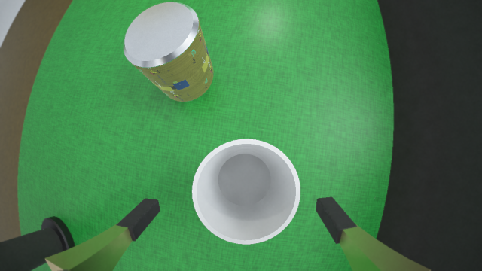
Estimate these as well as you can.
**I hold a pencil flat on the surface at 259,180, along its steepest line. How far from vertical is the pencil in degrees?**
90°

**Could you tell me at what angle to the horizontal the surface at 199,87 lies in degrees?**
90°

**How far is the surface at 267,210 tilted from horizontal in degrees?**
87°

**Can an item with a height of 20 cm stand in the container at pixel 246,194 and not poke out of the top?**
No

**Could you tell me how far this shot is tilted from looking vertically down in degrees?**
7°

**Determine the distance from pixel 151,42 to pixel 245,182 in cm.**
18 cm

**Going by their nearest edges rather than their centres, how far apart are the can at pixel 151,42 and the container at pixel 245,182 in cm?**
8 cm

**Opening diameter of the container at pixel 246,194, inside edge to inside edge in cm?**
7 cm

